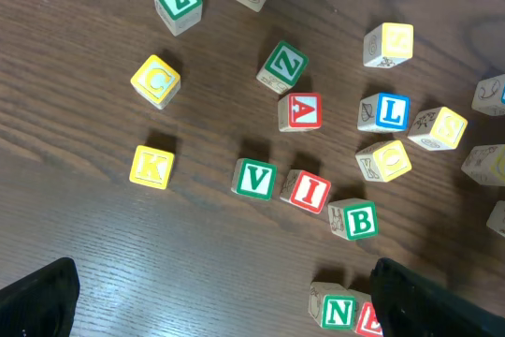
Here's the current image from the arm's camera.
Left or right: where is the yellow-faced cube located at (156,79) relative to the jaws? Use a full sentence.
Relative to the end effector, the yellow-faced cube located at (156,79) falls on the left.
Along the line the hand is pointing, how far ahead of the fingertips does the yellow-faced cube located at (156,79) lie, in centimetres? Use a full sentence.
Projected onto the approach axis, the distance from the fingertips to the yellow-faced cube located at (156,79) comes to 17.9 cm.
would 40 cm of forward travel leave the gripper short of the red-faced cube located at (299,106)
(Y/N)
N.
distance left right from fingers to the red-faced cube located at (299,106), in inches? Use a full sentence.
The horizontal offset in the image from the tool tip to the red-faced cube located at (299,106) is 2.6 in right.
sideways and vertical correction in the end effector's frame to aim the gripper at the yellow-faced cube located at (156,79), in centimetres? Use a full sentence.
To center the yellow-faced cube located at (156,79) on the tool axis, the gripper moves 5.2 cm left and 3.0 cm up.
